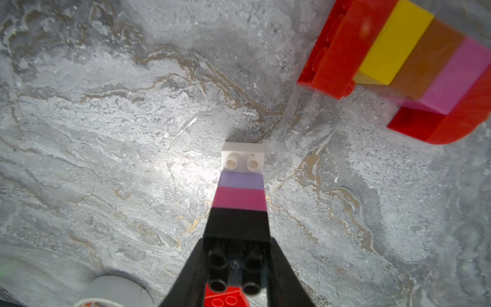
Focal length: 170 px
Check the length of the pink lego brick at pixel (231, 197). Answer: 3.1 cm
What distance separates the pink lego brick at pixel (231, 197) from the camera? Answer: 10.4 cm
